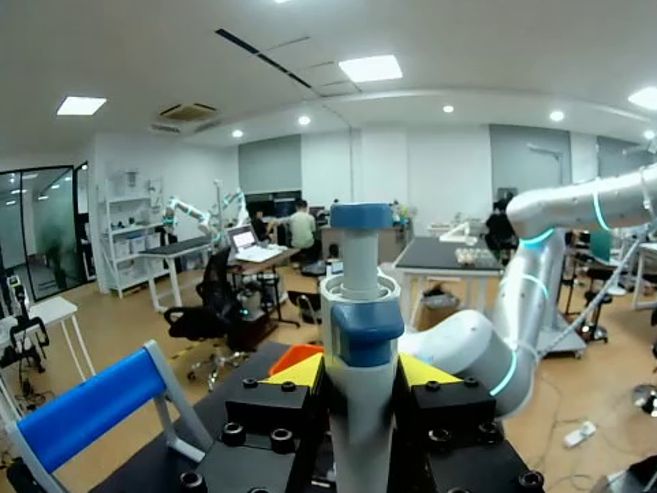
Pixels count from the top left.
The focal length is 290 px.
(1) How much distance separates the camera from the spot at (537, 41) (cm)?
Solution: 154.9 cm
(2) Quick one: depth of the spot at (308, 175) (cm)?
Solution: 563.7 cm
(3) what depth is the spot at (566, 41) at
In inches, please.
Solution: 53.5 in
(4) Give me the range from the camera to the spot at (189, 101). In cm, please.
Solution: 314.2 cm
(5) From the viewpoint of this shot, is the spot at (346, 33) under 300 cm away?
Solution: Yes
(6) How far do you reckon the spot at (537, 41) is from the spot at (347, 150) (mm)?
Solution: 4001 mm
